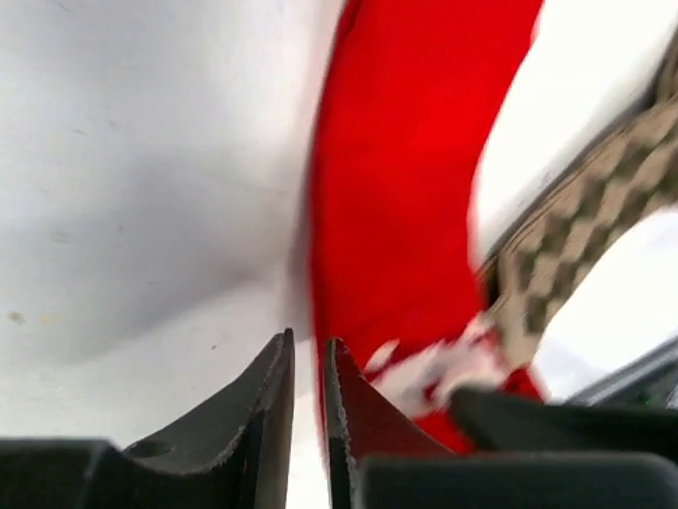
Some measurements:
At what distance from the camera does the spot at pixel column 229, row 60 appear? ~14.5 cm
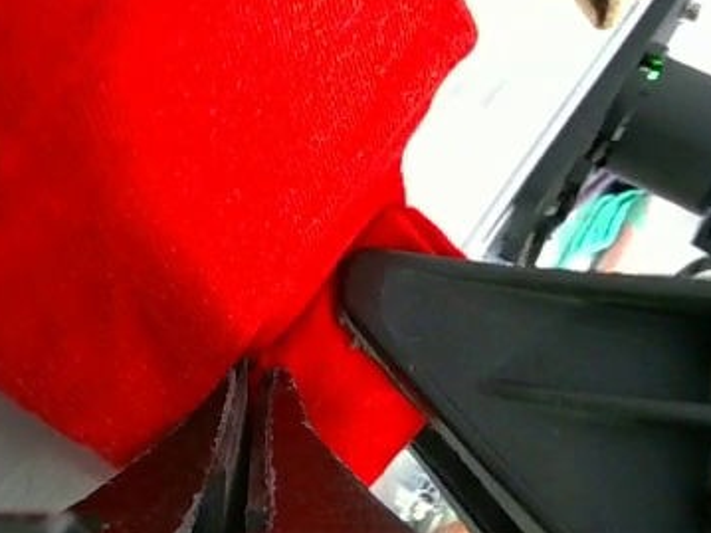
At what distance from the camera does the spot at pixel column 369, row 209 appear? ~14.8 cm
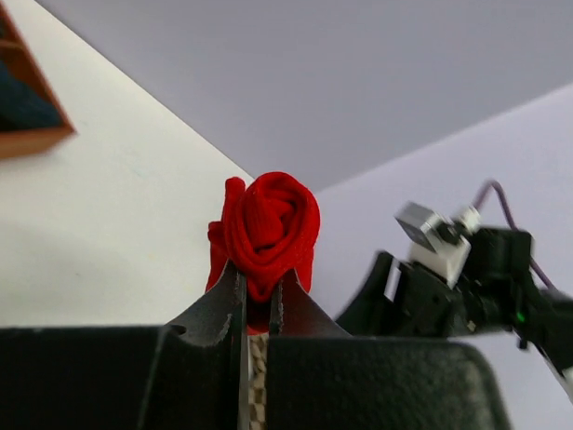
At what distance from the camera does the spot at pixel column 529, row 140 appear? ~81.3 cm
